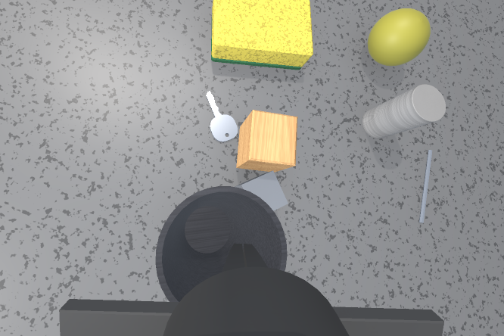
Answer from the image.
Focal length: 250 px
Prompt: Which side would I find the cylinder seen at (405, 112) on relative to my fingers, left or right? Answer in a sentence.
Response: To bring the tool in line with the cylinder seen at (405, 112), nudge it right.

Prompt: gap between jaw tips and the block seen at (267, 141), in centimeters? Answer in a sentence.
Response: The block seen at (267, 141) is located 8.7cm from the end effector's fingertips.

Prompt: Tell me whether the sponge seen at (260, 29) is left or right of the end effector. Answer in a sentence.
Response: Compared with the jaws, the sponge seen at (260, 29) is off to the right.

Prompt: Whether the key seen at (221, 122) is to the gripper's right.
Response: No

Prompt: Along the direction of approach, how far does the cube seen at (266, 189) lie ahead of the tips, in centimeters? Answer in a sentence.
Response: The axial distance from the jaws to the cube seen at (266, 189) is 7.2cm.

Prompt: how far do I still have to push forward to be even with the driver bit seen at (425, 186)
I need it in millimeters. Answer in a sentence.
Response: Measured along the approach axis, the fingertips are short of the driver bit seen at (425, 186) by 131mm.

